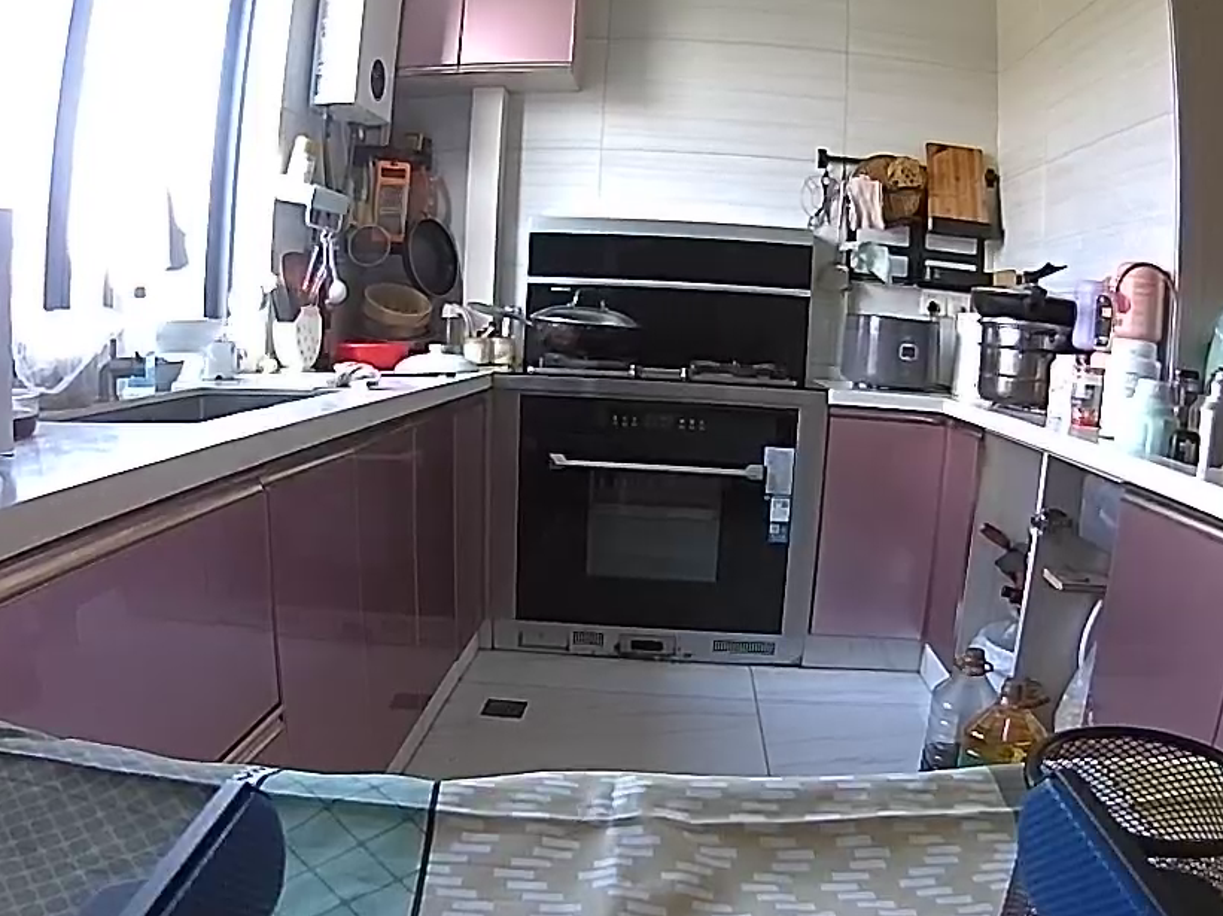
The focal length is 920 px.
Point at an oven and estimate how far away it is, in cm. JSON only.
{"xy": [663, 504], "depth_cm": 245.7}
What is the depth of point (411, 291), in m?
2.703
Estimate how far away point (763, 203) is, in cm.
279.4
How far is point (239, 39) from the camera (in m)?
2.007
